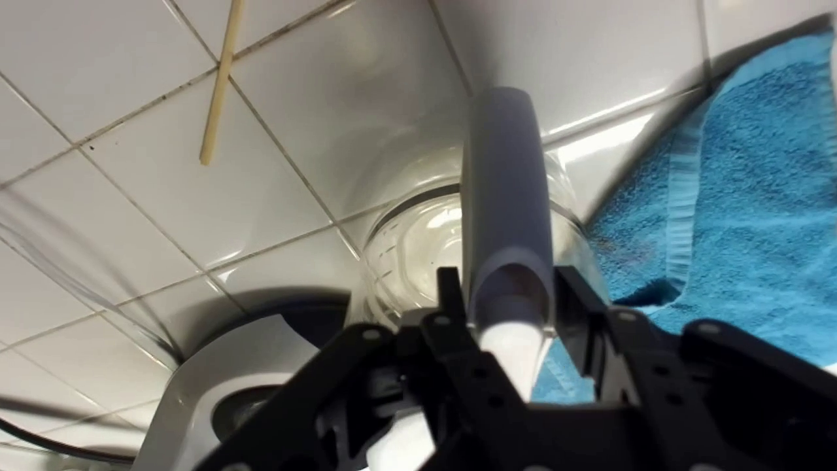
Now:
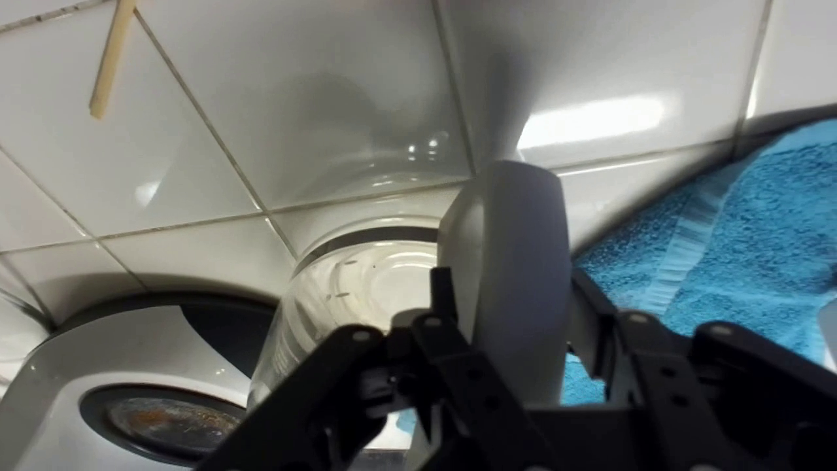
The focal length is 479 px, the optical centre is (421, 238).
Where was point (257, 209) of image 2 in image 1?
[329, 222]
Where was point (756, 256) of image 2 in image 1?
[758, 182]
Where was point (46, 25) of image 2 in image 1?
[168, 102]
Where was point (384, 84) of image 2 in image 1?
[411, 96]
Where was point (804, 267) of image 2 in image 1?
[806, 184]
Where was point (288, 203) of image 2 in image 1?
[351, 211]
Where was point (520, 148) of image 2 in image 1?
hidden
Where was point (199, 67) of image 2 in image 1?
[275, 111]
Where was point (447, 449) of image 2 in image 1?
on the gripper
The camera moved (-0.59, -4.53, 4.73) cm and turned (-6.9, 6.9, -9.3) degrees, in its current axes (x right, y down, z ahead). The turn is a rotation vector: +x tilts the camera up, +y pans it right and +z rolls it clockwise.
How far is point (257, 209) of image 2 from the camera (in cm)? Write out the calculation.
Match in image 1: (329, 222)
Lens distortion: small
With the camera's turn undone = (329, 222) rotated by (6.9, -6.9, 9.3) degrees = (275, 142)
Disparity in y = 142 − 209 = -67 px
Pixels from centre = 142 − 238 = -96 px
Depth = (focal length × move down − pixels from centre × move ahead) / disparity = (479 × (-4.53) − (-96) × 4.73) / (-67) = (-2169.87 − (-454.08)) / (-67) = -1715.79 / (-67) = 25.6 cm
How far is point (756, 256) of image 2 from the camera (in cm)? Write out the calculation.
Match in image 1: (758, 182)
Lens distortion: small
With the camera's turn undone = (758, 182) rotated by (6.9, -6.9, 9.3) degrees = (691, 177)
Disparity in y = 177 − 256 = -79 px
Pixels from centre = 177 − 238 = -61 px
Depth = (focal length × move down − pixels from centre × move ahead) / disparity = (479 × (-4.53) − (-61) × 4.73) / (-79) = (-2169.87 − (-288.53)) / (-79) = -1881.34 / (-79) = 23.8 cm
